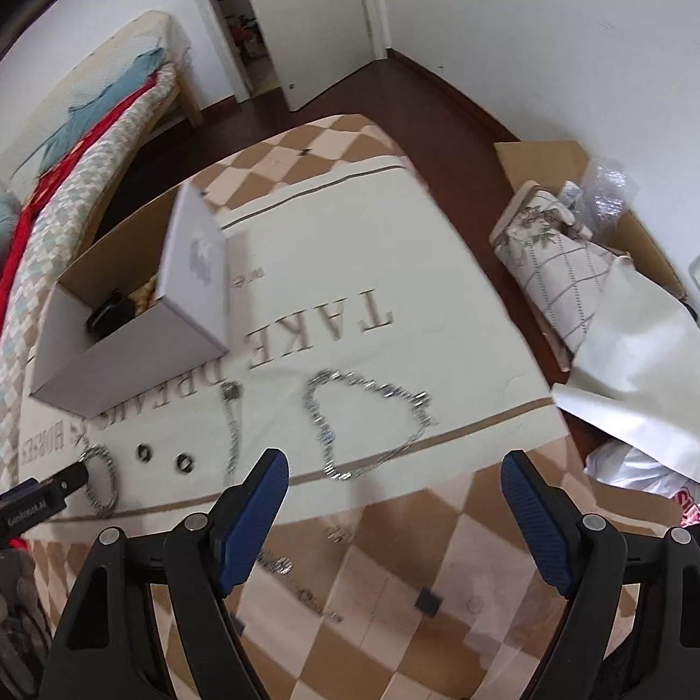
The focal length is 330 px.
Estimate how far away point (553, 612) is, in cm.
12.8
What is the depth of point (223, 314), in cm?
21.0
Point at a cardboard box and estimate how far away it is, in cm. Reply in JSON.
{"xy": [550, 163], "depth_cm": 54.1}
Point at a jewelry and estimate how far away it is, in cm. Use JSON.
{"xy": [418, 402], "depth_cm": 18.0}
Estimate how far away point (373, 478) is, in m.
0.17
